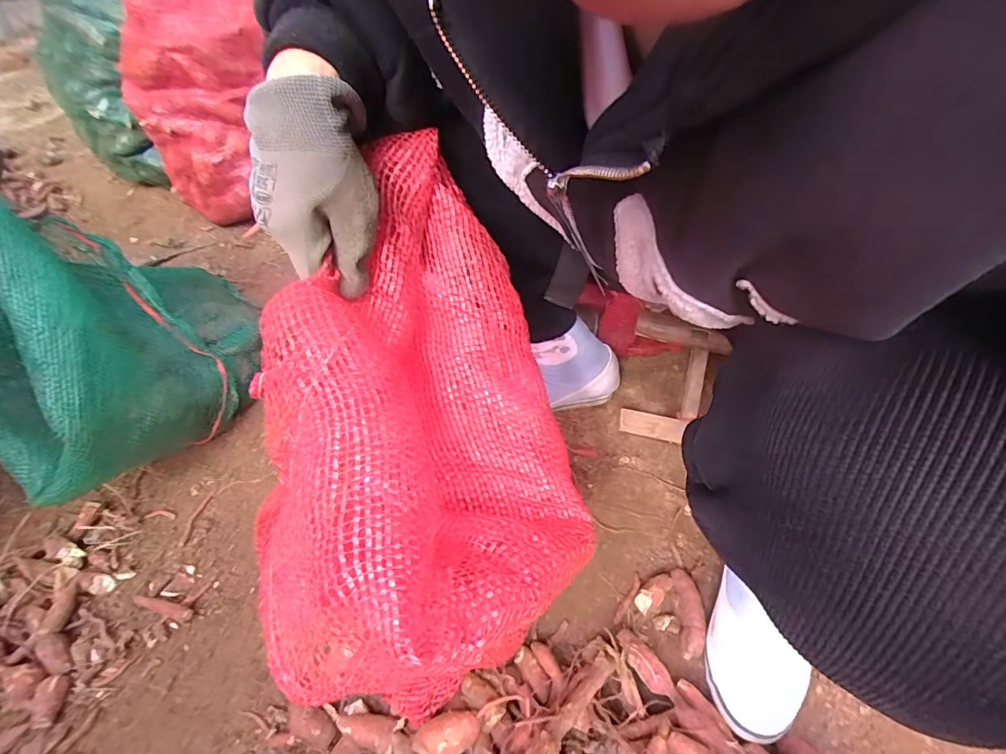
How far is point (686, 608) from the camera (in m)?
0.47
